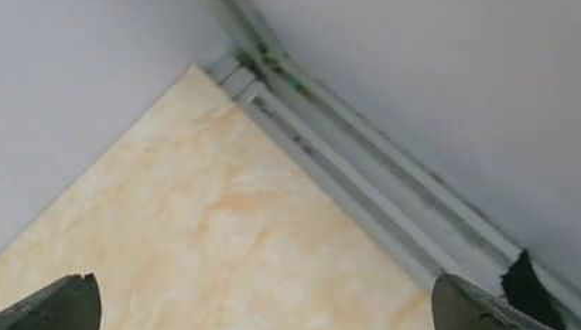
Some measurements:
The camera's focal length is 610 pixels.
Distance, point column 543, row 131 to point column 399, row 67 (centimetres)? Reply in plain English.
I'd say 11.1 cm.
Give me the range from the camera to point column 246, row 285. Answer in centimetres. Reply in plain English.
The camera is 45.6 cm from point column 246, row 285.
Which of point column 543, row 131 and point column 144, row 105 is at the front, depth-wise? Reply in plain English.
Going with point column 543, row 131.
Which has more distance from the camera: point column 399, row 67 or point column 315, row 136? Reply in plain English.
Point column 315, row 136 is deeper.
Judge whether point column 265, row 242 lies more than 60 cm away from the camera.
no
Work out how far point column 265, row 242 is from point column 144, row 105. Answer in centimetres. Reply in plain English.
21.5 cm
